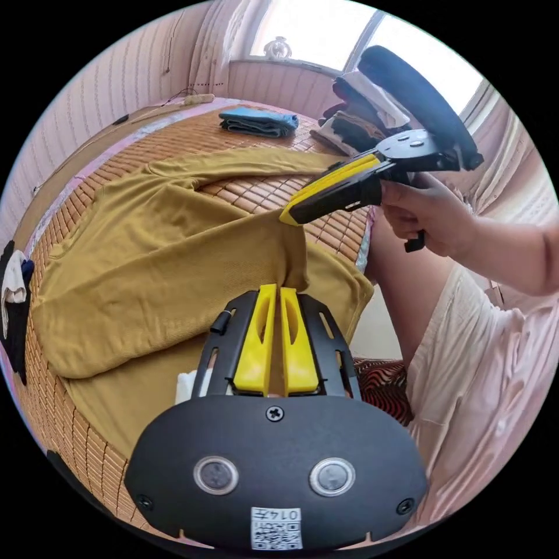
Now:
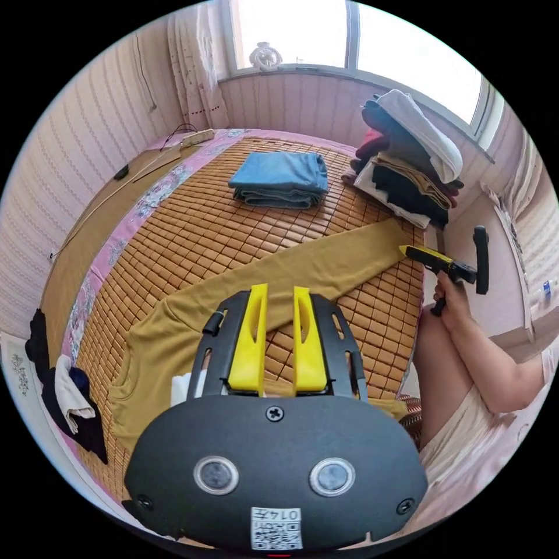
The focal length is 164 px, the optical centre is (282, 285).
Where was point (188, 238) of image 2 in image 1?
[174, 143]
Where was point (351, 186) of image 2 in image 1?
[316, 137]
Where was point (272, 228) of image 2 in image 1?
[245, 142]
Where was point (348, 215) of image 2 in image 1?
[309, 148]
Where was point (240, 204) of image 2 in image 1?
[223, 130]
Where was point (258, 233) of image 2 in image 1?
[233, 143]
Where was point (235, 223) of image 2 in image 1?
[216, 137]
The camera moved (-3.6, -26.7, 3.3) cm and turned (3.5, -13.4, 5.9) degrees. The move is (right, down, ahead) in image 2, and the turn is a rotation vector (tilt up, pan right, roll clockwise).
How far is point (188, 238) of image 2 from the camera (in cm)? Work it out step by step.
Same point in image 1: (174, 143)
Lens distortion: too large to triangulate
Estimated depth ~ 40.7 cm
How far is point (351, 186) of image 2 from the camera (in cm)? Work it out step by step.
Same point in image 1: (316, 137)
Lens distortion: too large to triangulate
Estimated depth ~ 47.3 cm
